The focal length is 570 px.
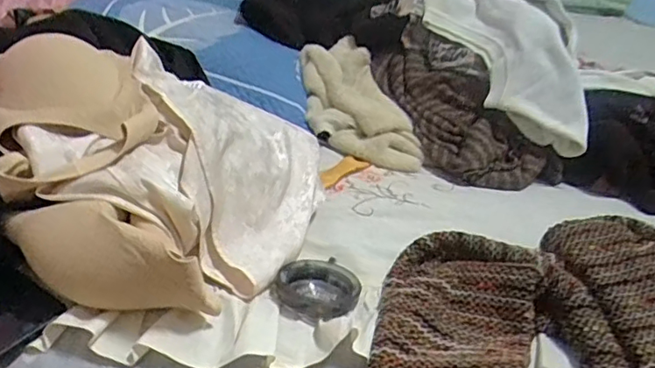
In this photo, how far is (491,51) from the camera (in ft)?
3.247

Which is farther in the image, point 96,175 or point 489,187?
point 489,187

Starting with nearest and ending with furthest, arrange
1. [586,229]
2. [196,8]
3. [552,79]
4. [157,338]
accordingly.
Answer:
1. [157,338]
2. [586,229]
3. [552,79]
4. [196,8]

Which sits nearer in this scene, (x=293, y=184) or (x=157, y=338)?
(x=157, y=338)

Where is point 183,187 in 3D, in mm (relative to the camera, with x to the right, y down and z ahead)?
(-126, 3, 494)

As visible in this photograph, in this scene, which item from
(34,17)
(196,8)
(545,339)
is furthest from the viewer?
(196,8)

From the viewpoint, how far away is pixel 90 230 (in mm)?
426

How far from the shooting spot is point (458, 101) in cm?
91.0

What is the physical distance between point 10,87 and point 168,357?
0.325 m

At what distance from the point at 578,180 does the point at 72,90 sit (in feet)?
2.257

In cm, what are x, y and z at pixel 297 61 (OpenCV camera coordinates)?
(-5.1, -20.7, 95.7)

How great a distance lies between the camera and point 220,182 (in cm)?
53.0

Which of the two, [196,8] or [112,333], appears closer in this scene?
[112,333]

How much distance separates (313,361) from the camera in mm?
445

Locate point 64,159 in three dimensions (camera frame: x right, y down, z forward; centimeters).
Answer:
(-22.8, -2.1, 48.9)

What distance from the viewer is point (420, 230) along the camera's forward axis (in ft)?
2.148

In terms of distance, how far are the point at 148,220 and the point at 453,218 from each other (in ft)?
1.248

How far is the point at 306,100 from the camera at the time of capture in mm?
863

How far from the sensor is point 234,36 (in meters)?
0.936

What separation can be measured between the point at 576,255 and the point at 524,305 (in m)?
0.099

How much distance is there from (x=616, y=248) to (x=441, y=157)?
32.0cm

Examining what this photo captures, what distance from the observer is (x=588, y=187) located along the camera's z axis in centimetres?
84.1

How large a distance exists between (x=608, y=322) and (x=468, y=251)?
13.3cm
